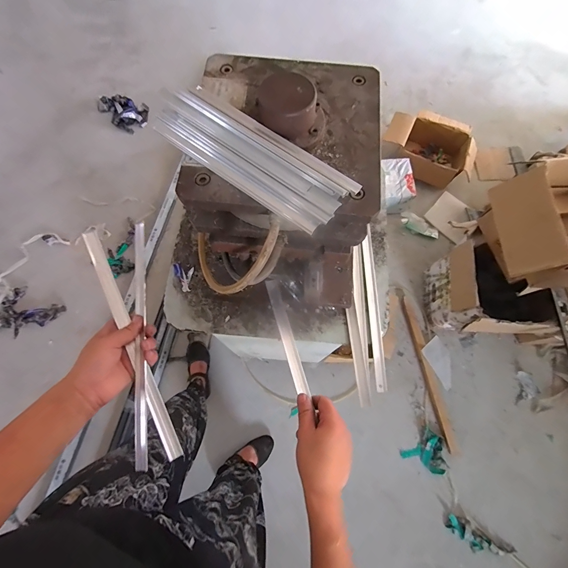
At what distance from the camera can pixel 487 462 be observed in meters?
1.29

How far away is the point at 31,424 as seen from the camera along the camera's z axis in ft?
1.14

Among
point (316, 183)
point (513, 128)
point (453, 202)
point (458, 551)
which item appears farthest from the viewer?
point (513, 128)

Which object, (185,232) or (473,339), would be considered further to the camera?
(473,339)

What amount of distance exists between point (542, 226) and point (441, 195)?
854 millimetres

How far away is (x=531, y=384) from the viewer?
139.5cm

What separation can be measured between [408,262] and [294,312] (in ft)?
4.13

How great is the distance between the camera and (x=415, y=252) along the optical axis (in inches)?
63.27

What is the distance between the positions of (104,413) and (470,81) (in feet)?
8.77

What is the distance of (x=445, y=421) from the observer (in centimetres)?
133.8

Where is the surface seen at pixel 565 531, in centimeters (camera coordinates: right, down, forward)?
(111.4, 97.8, 123.1)

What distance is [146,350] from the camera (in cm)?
42.6

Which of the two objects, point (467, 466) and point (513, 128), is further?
point (513, 128)

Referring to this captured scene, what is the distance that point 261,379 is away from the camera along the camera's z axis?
4.545ft

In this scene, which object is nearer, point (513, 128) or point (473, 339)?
point (473, 339)

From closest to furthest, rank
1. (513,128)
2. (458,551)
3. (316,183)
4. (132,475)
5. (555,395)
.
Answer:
(316,183)
(132,475)
(458,551)
(555,395)
(513,128)

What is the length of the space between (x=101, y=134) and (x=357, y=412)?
199.4cm

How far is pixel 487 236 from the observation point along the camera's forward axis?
1.24 meters

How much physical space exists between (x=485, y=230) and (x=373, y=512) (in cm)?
120.9

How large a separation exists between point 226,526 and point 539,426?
1.47 meters

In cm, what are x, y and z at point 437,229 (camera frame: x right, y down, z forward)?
(82.3, -29.4, 166.4)

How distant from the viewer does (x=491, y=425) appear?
52.66 inches

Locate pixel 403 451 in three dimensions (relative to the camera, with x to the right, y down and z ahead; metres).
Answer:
(0.504, 0.705, 1.307)
